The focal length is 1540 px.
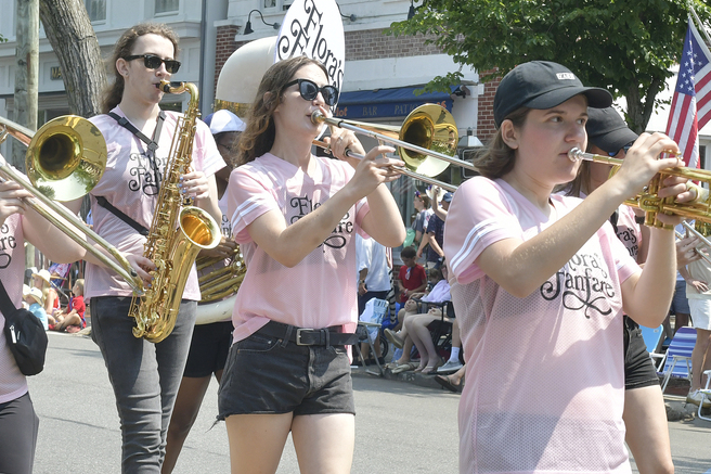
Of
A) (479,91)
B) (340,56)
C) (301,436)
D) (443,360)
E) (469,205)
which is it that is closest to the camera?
(469,205)

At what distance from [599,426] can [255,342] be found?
172 centimetres

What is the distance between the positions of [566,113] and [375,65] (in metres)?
23.7

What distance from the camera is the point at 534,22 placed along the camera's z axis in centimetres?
1648

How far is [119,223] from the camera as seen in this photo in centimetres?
582

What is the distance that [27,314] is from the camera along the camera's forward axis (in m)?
4.34

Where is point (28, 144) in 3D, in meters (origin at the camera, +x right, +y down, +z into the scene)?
(-0.92, -0.26, 4.38)

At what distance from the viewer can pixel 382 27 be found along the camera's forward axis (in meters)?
26.8

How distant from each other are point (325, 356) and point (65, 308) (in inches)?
642

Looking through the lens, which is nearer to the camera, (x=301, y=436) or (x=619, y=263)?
(x=619, y=263)

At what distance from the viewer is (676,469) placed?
1047 cm

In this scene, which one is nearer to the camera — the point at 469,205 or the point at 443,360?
the point at 469,205

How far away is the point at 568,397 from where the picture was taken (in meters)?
3.47

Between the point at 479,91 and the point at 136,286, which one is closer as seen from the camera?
the point at 136,286

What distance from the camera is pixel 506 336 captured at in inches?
138

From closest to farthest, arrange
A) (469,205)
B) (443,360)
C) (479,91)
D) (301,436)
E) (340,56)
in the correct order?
(469,205)
(301,436)
(340,56)
(443,360)
(479,91)

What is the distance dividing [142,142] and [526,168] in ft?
8.40

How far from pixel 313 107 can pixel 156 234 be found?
86 centimetres

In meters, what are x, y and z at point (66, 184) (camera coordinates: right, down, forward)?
(-0.82, -0.15, 4.40)

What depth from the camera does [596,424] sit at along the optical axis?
11.5 feet

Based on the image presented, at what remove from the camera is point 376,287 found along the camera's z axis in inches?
695

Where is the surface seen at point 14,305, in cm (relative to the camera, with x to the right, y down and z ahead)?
(-97, 19, 438)

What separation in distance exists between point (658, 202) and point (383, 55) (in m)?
23.6
